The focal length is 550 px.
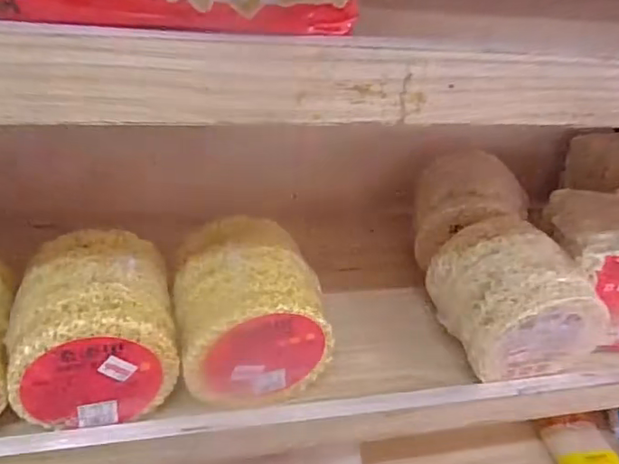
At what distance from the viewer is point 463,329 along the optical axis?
0.490 meters

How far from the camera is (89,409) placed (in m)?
0.394

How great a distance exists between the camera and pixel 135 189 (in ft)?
2.022

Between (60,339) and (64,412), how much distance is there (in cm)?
7.3

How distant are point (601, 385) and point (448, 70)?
37.4cm

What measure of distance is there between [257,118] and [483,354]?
0.297 m

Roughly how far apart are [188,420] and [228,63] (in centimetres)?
28.2

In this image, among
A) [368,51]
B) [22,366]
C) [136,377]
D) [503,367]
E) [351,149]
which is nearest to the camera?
[368,51]

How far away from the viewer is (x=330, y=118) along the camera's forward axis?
0.291m

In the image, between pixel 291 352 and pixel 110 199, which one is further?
pixel 110 199

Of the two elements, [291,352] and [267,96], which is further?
[291,352]

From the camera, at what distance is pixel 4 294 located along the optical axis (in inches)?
15.95

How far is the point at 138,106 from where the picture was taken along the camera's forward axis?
26.8cm

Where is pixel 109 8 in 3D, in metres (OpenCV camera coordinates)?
(-0.089, -0.099, 0.242)

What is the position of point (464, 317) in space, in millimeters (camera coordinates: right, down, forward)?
(134, 74, 487)

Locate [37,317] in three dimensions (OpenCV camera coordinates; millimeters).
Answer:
(-184, 58, 365)

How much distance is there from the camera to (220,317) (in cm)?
38.7

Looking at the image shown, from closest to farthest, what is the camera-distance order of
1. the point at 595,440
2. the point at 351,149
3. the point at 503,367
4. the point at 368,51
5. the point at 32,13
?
the point at 32,13 < the point at 368,51 < the point at 503,367 < the point at 351,149 < the point at 595,440

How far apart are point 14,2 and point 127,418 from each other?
0.994ft

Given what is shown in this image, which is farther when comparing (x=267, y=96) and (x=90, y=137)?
(x=90, y=137)

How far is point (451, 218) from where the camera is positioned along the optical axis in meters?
0.555

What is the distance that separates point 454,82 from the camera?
0.297 metres

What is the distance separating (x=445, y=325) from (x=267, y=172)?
309mm
